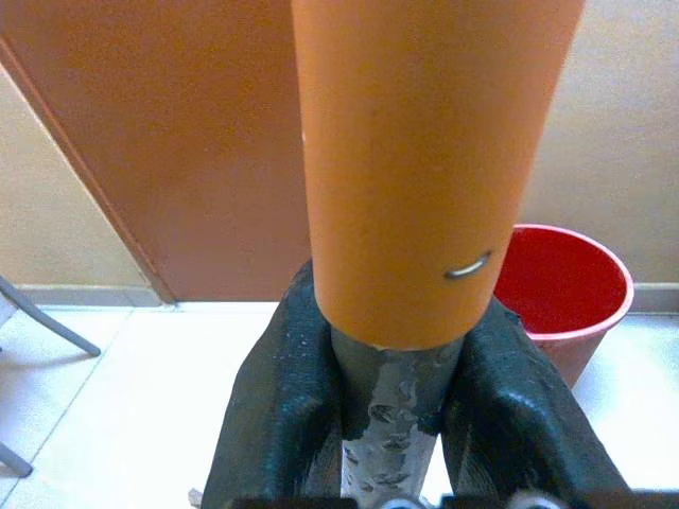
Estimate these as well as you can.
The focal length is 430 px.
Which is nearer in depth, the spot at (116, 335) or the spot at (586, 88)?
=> the spot at (586, 88)
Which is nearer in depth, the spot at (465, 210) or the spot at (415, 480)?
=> the spot at (465, 210)
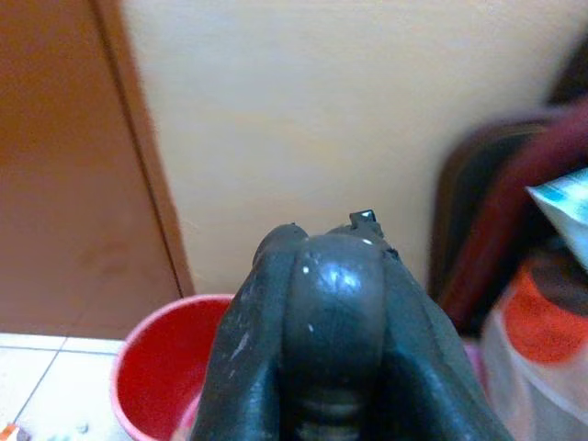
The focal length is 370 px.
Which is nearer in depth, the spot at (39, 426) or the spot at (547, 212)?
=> the spot at (547, 212)
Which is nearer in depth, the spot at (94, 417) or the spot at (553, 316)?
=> the spot at (553, 316)
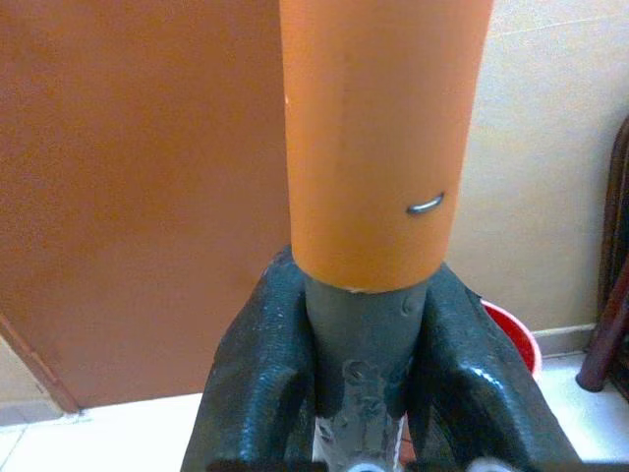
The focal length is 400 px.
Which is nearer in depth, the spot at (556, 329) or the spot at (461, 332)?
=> the spot at (461, 332)
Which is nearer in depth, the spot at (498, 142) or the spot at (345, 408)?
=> the spot at (345, 408)
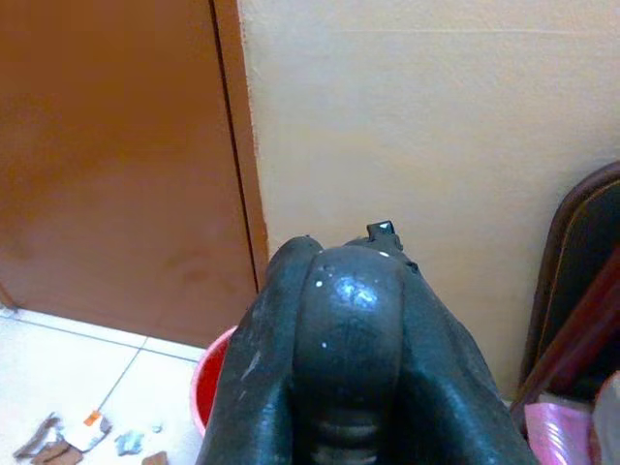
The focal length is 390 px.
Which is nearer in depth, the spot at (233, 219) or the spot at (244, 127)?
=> the spot at (244, 127)
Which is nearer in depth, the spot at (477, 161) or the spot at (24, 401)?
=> the spot at (477, 161)
